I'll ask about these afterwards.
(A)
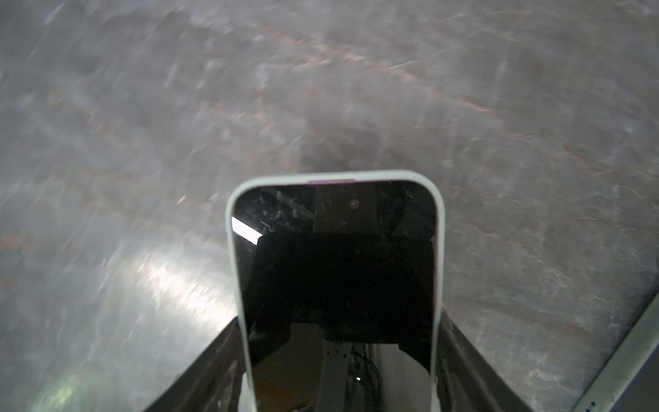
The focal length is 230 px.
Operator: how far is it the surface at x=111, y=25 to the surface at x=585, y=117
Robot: approx 25.0 cm
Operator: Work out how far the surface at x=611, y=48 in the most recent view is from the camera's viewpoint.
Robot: The depth is 12.6 cm.
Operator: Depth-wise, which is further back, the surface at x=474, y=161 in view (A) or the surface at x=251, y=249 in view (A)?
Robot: The surface at x=474, y=161 in view (A) is deeper.
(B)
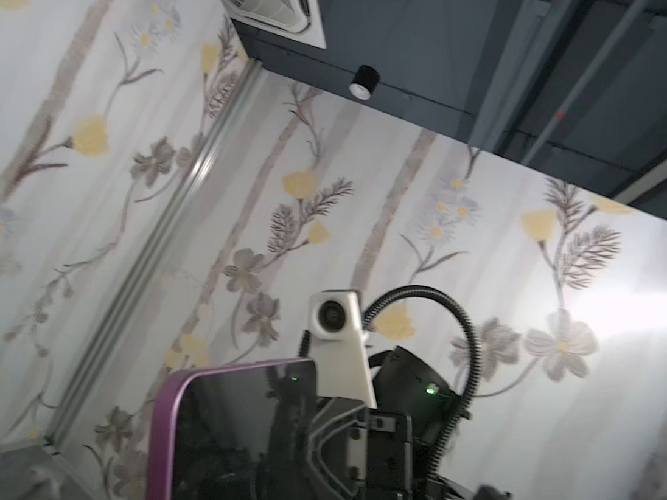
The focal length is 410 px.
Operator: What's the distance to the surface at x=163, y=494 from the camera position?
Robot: 9.8 cm.
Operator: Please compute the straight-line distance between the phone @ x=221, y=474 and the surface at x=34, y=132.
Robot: My estimate is 66.0 cm.
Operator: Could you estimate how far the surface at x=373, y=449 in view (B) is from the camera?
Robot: Close to 26.5 cm.
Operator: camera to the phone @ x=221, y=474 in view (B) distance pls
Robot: 12.4 cm or so.
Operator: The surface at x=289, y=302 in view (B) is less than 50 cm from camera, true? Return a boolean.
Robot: false
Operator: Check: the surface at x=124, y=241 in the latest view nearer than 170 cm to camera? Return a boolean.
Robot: true
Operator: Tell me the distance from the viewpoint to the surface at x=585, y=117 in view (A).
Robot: About 12.6 cm.
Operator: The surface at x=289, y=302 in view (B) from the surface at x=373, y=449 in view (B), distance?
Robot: 60.3 cm or so.
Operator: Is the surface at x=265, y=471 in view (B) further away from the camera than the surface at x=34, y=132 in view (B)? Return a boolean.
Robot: false
